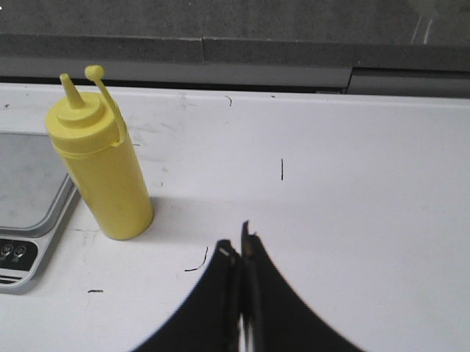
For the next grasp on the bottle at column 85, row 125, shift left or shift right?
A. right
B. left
B. left

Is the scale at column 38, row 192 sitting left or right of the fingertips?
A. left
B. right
A. left

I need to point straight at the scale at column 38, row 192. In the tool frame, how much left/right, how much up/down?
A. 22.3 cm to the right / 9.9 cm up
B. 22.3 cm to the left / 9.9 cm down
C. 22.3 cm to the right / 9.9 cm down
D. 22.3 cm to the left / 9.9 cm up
B. 22.3 cm to the left / 9.9 cm down

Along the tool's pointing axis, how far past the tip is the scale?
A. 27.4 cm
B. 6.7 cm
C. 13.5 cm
A. 27.4 cm

